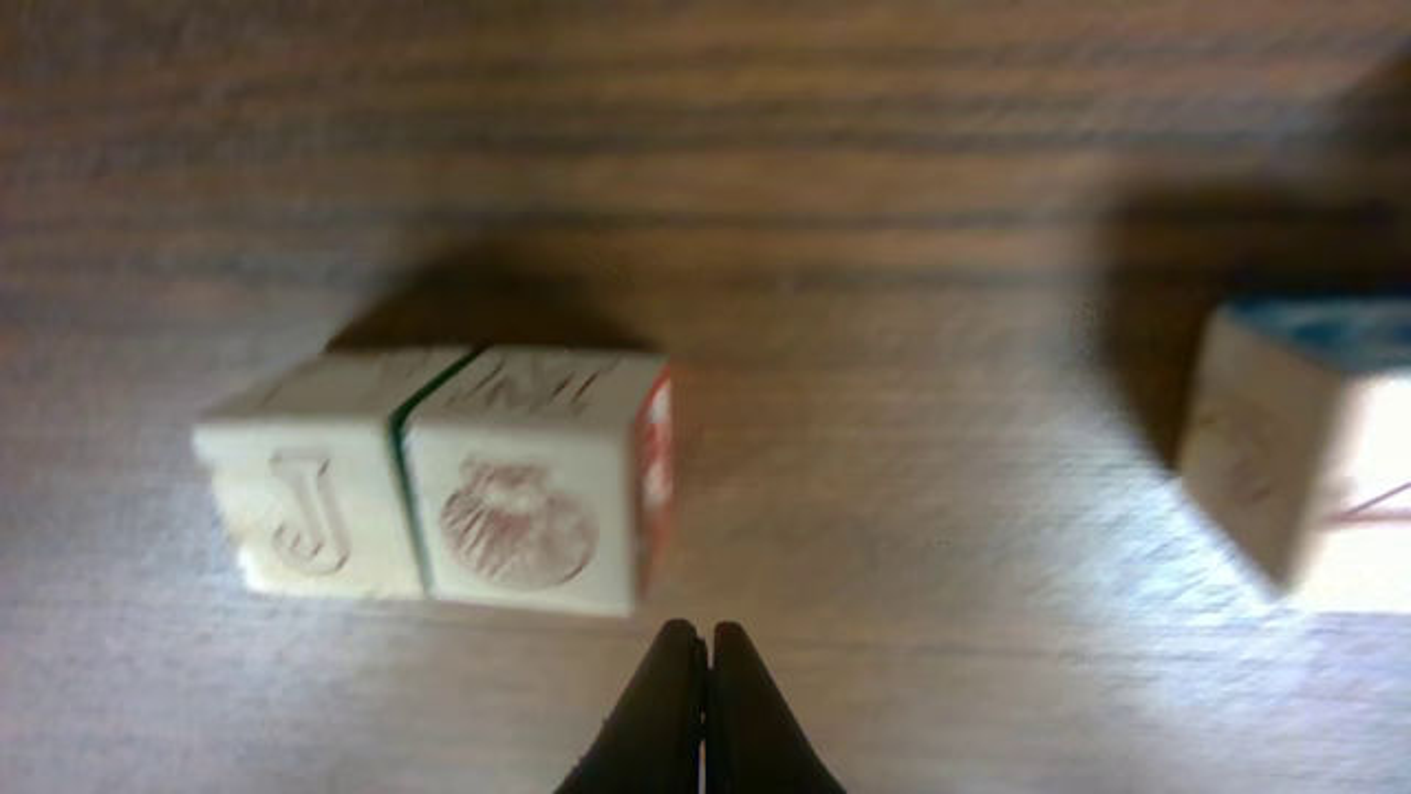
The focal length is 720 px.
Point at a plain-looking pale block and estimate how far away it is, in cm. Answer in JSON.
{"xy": [1295, 451], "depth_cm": 8.3}
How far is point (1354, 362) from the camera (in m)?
0.078
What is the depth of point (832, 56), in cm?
9.8
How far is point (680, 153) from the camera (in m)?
0.105
